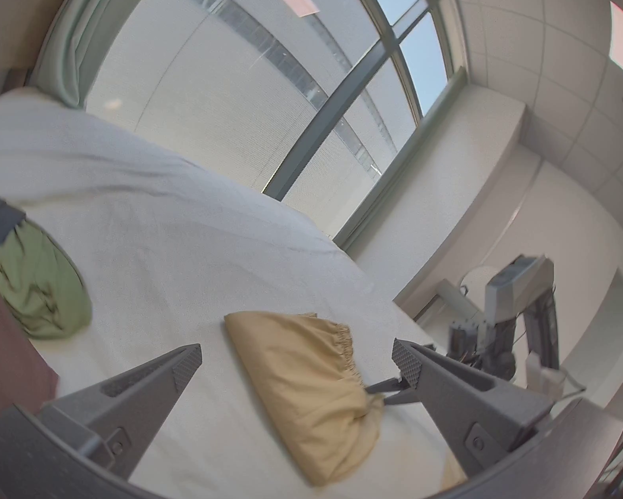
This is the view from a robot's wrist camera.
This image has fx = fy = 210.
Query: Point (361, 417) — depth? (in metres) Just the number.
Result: 0.281
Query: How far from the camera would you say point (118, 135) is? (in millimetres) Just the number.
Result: 497
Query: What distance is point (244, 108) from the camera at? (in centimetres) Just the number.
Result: 101.3
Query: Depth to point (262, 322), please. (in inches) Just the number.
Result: 11.4
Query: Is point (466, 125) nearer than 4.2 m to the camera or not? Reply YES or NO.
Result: YES.
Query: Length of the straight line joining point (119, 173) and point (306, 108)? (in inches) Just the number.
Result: 50.1
